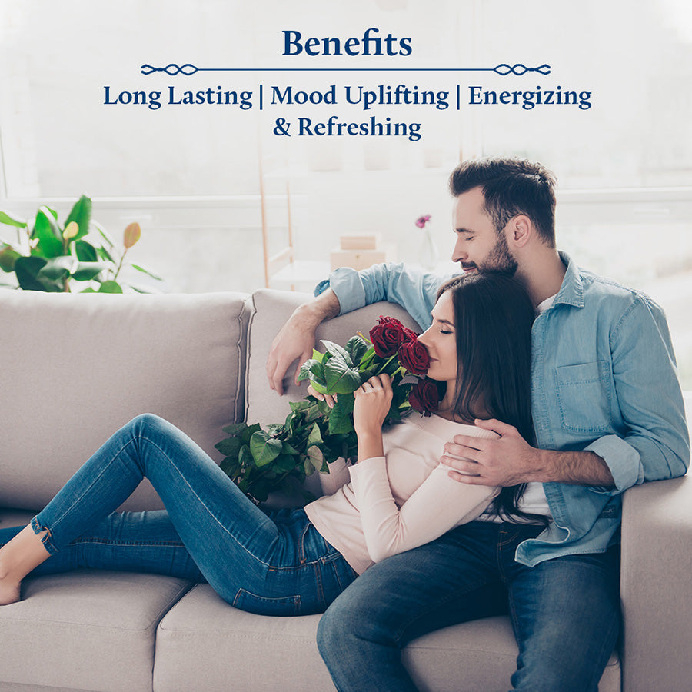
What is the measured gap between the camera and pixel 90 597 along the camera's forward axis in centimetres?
131

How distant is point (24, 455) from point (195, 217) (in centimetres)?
198

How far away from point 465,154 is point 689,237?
1.09 metres

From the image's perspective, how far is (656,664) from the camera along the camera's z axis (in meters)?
1.14

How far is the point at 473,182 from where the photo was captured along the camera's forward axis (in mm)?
1495

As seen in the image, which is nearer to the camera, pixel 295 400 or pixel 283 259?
pixel 295 400

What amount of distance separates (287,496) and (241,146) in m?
2.28

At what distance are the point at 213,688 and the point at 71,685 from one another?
0.28m

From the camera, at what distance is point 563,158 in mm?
3129

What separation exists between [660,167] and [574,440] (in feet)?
7.36

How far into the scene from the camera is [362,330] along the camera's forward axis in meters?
1.59

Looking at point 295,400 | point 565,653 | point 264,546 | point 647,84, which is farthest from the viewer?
point 647,84

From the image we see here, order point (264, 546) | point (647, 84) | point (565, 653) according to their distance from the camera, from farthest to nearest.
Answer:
point (647, 84), point (264, 546), point (565, 653)

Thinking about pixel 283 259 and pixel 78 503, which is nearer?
pixel 78 503

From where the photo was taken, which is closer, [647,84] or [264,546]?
[264,546]

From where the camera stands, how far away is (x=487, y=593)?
1.24m

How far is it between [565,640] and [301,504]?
66cm

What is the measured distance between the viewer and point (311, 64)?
315cm

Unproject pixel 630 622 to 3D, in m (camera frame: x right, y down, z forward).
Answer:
(0.46, 0.45, 1.14)

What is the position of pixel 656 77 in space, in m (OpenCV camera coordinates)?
(1.33, -1.16, 3.00)

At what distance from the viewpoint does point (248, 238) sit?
3.44m

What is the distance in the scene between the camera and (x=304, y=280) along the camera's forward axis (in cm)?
292

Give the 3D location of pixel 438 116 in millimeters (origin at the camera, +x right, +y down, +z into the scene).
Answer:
(410, -1015, 3086)
